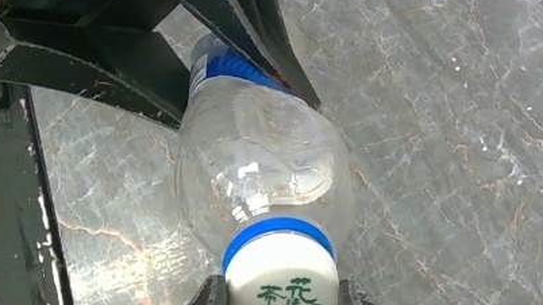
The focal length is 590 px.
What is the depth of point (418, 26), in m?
0.41
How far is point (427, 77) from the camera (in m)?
0.40
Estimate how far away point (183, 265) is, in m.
0.38
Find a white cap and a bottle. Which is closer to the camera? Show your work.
White cap: at (281, 273), depth ≈ 14.3 cm
Bottle: at (265, 195), depth ≈ 17.6 cm
Depths: 14.3 < 17.6
Closer to the camera: white cap
